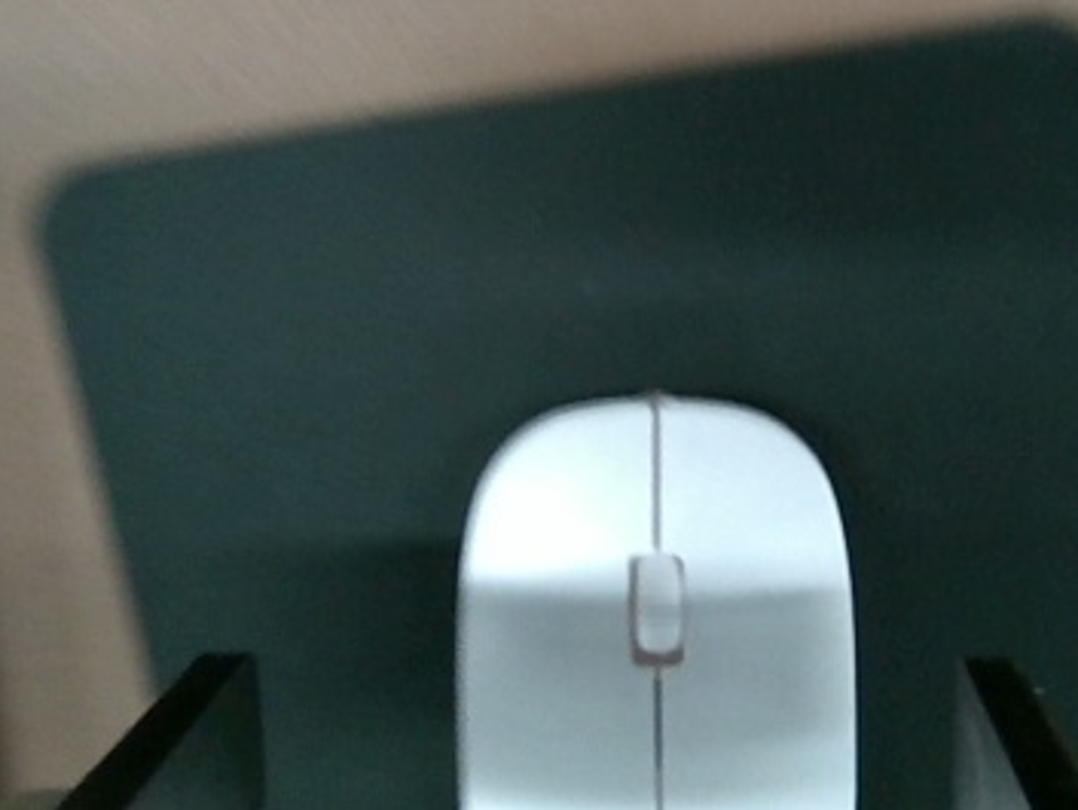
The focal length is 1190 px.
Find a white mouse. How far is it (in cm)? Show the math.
Location: (655, 661)
Opposite edges: (459, 696), (853, 696)
Apparent size = 853 - 459 = 394 px
Physical size ~ 5.7 cm
Distance from the camera = focal length * physical size / apparent size = 1190 * 5.7 / 394 = 17.2 cm
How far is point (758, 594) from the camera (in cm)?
17.0
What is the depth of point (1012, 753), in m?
0.125
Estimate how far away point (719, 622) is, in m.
0.170
